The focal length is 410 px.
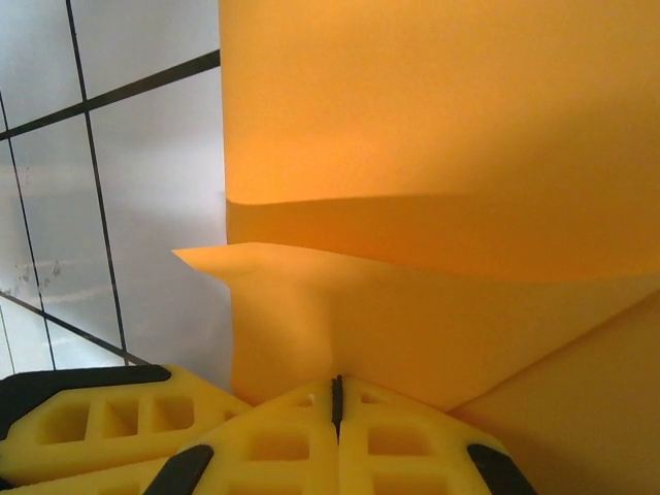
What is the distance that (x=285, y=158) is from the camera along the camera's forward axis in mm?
92

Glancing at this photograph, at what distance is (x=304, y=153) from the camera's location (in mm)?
88

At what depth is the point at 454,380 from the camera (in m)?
0.07

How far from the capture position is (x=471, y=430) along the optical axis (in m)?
0.07

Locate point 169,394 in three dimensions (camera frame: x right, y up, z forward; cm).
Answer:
(-4.1, -3.7, 10.5)

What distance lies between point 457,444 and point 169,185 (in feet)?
0.35

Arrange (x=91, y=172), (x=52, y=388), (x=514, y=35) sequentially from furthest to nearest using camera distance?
(x=91, y=172) → (x=52, y=388) → (x=514, y=35)

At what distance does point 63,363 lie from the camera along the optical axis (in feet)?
0.74

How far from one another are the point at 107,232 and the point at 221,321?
72mm

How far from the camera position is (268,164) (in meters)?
0.10

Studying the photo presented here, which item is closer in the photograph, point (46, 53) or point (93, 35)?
point (93, 35)

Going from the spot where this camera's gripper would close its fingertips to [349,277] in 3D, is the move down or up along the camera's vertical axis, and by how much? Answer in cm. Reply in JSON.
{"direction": "up", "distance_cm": 2.9}

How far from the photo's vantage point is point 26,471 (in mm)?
82

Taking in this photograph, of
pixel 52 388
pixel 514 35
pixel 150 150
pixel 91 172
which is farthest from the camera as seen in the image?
pixel 91 172

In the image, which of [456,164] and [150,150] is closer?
[456,164]

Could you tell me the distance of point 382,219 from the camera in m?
0.08

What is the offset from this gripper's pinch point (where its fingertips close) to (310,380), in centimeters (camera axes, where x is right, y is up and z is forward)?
(-0.7, 0.3, 0.5)

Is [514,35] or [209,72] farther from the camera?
[209,72]

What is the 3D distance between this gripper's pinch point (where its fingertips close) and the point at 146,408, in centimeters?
4.8

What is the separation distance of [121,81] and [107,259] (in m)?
0.07

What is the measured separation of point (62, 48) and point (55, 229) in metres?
0.08

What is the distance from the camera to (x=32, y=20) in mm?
166

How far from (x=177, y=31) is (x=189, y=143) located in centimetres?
3.0

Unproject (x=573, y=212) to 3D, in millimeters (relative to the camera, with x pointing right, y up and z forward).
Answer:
(36, 6, 60)

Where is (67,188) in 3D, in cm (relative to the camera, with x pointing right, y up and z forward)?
(-11.5, 2.8, 17.7)

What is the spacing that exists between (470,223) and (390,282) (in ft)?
0.06

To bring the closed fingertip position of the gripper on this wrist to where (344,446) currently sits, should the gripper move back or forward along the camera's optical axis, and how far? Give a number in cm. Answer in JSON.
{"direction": "back", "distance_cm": 3.0}
